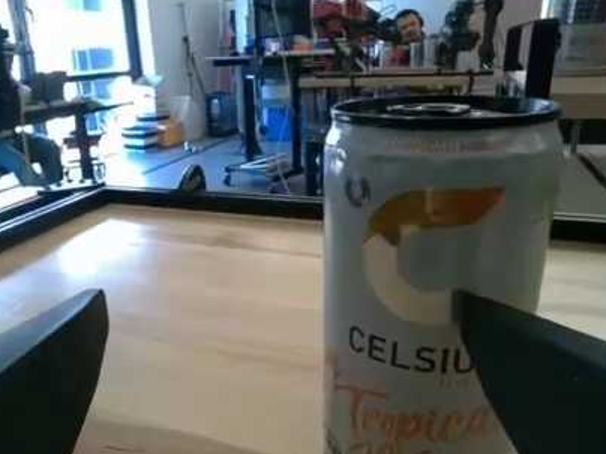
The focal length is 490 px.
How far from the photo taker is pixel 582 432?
0.081 meters

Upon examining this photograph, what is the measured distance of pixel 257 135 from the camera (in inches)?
165.20

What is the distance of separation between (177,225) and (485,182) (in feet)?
1.483

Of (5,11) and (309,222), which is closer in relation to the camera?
(309,222)

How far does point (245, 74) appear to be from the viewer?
368.4 cm

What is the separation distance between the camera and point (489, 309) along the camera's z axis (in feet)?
0.342

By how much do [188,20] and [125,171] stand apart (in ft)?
6.583

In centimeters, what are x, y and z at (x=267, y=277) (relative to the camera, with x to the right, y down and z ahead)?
(-2.9, 4.1, 39.4)

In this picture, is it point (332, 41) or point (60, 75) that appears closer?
point (60, 75)

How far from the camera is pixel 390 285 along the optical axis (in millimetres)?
114

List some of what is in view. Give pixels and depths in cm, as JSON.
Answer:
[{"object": "can", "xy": [438, 298], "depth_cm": 11.2}]

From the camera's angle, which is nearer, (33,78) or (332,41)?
(33,78)

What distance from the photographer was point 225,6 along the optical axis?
5.612 metres

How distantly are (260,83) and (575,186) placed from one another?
2376 millimetres

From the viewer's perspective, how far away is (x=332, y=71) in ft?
11.006

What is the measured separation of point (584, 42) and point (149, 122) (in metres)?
5.085

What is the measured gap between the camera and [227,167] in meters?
3.982

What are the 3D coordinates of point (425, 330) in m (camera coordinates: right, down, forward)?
(0.028, 0.024, 0.115)
